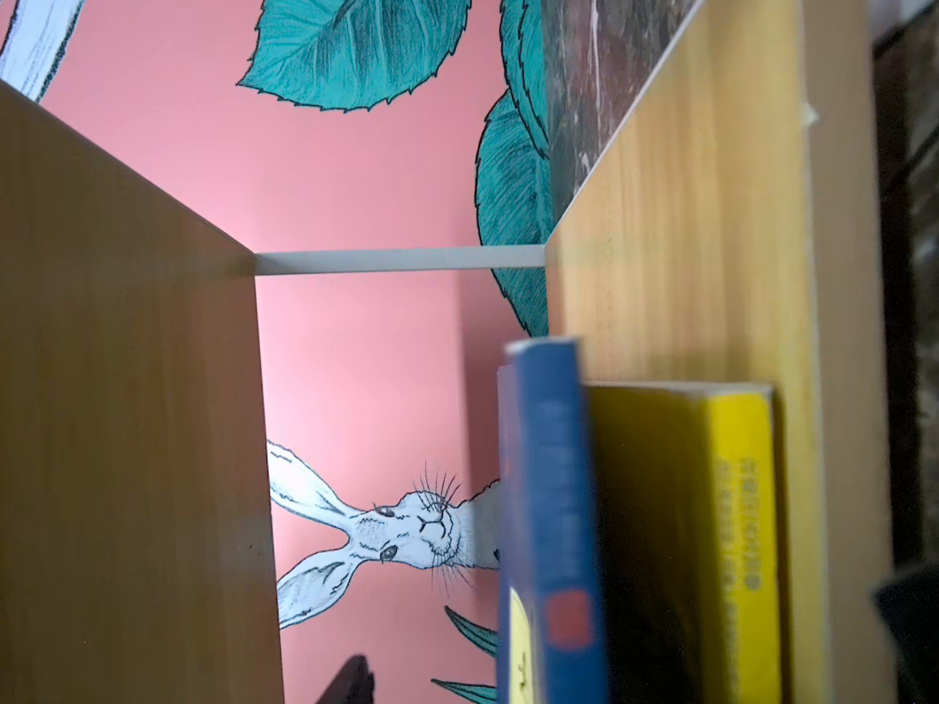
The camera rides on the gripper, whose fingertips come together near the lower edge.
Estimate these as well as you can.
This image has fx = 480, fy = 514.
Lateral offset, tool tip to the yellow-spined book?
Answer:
1.4 inches to the right
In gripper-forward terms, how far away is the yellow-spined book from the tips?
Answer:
0.6 inches
